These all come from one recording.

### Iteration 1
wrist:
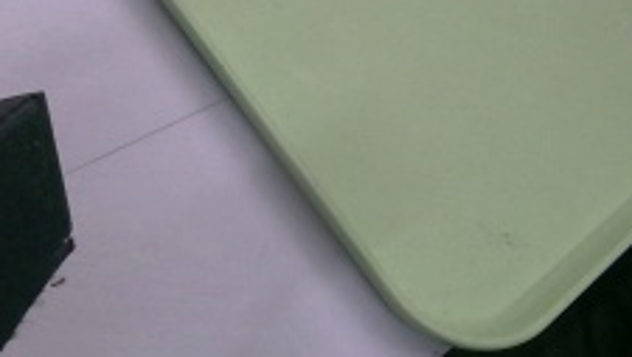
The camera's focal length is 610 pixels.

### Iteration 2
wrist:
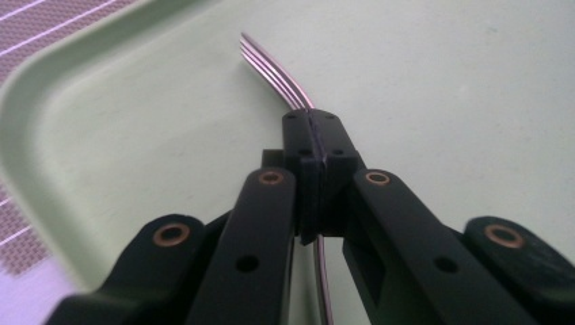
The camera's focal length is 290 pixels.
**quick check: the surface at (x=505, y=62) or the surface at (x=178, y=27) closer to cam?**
the surface at (x=178, y=27)

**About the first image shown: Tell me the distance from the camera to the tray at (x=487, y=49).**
23.6 cm

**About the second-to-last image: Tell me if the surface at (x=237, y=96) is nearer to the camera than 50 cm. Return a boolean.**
true

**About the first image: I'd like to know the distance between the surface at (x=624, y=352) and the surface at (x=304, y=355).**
16.1 cm

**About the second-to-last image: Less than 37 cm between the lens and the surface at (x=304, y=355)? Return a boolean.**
true

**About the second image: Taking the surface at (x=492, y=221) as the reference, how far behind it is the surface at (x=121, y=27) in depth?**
4.7 cm

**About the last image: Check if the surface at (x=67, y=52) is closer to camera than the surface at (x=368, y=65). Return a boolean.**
true

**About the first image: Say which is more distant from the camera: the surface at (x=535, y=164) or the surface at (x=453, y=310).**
the surface at (x=535, y=164)

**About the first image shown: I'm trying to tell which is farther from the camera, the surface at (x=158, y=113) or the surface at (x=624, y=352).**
the surface at (x=624, y=352)

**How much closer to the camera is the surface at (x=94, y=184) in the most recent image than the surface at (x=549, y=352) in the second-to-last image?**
14.1 cm

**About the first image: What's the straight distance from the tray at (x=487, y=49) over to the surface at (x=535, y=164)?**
5.0 cm

